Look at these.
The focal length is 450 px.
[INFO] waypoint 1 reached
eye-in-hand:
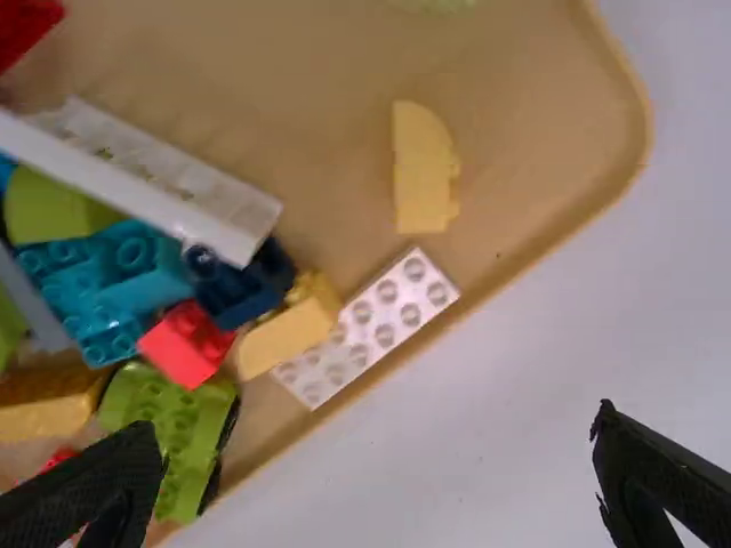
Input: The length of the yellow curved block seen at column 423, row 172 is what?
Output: Roughly 4.7 cm.
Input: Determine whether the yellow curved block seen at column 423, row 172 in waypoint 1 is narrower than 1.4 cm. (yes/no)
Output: No.
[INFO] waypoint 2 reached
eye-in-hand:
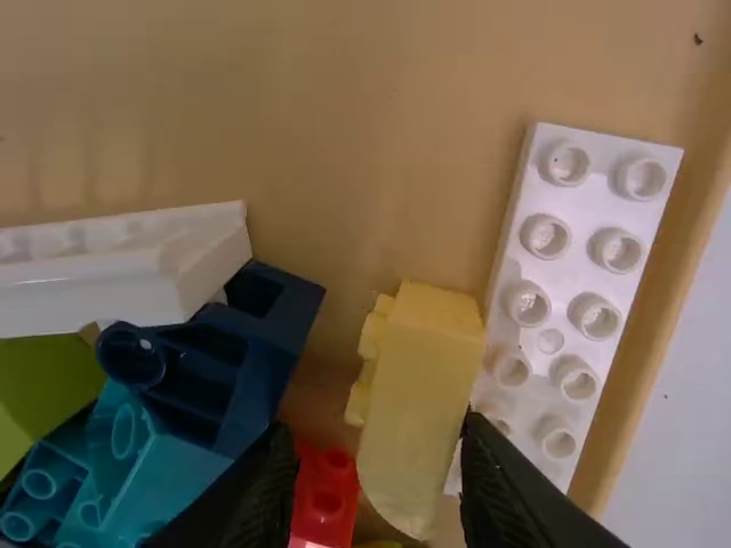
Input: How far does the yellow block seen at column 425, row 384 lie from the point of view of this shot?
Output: Roughly 9.1 cm.
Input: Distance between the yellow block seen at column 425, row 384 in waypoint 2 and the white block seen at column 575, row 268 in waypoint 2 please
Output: Roughly 4.5 cm.
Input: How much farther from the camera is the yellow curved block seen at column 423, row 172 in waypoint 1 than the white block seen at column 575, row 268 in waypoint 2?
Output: 6.3 cm.
